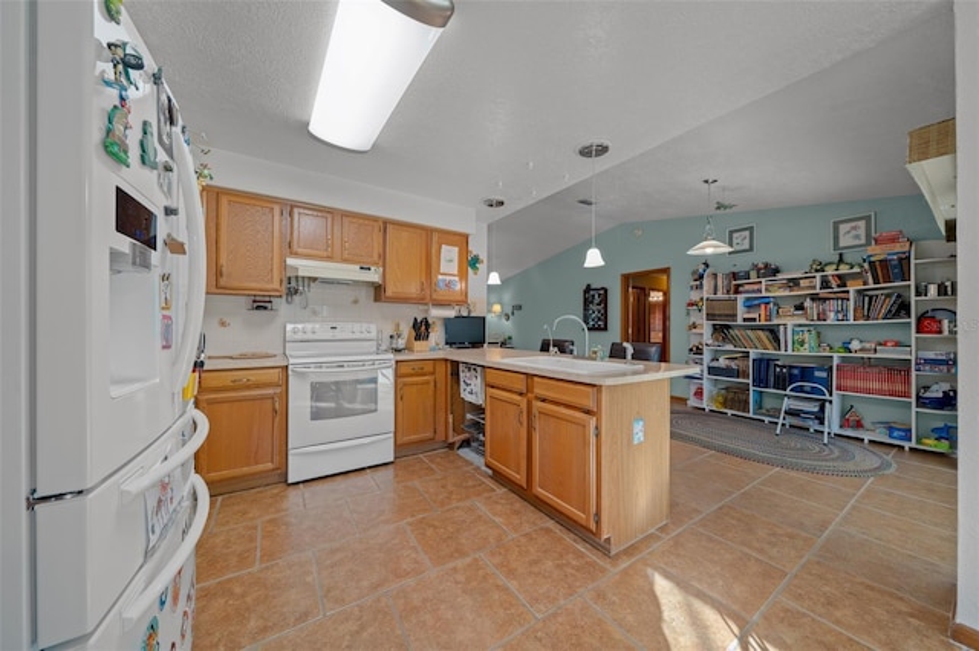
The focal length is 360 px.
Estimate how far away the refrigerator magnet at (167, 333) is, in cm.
92.8
